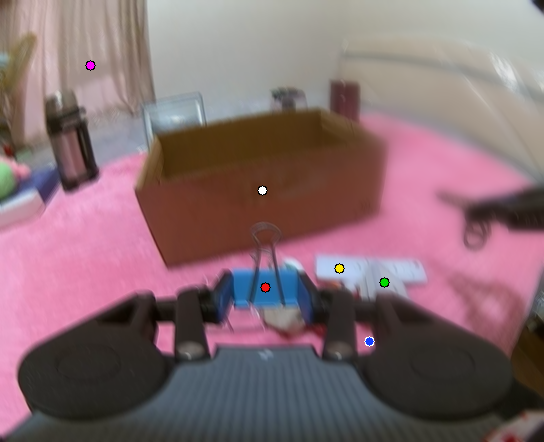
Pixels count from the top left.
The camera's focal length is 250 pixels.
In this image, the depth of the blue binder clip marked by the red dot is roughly 5.8 inches.
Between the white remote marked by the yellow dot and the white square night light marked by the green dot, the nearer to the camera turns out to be the white square night light.
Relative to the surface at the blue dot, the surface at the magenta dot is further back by 45.7 inches.
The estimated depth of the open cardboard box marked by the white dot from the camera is 11.7 inches.
